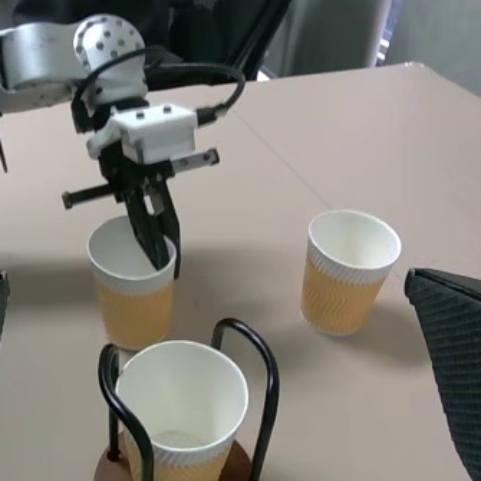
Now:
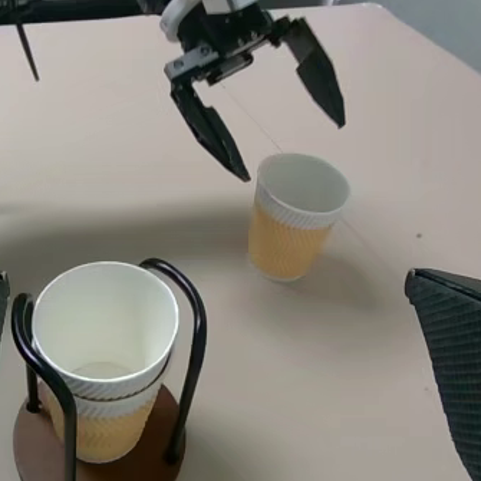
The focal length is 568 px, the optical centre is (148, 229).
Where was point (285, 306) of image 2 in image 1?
[343, 360]
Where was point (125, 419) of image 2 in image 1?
[200, 469]
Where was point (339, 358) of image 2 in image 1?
[400, 411]
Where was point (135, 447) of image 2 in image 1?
out of view
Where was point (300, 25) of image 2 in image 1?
moved
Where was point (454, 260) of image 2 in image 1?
out of view
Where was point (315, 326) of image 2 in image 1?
[374, 380]
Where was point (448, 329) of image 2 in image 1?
on the gripper
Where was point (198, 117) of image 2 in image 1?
moved
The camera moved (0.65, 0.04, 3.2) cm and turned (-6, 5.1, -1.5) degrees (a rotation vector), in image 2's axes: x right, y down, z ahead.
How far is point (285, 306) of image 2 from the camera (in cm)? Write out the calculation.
Match in image 1: (343, 360)
Lens distortion: small
With the camera's turn undone = (343, 360) rotated by (6, -5.1, 1.5) degrees = (282, 300)
Shift in y = 300 - 306 = -6 px, too small to triangulate
Estimated depth ≈ 43.8 cm
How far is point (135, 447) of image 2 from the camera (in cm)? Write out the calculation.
Match in image 1: out of view, so can't triangulate
Estimated depth ≈ 33.6 cm
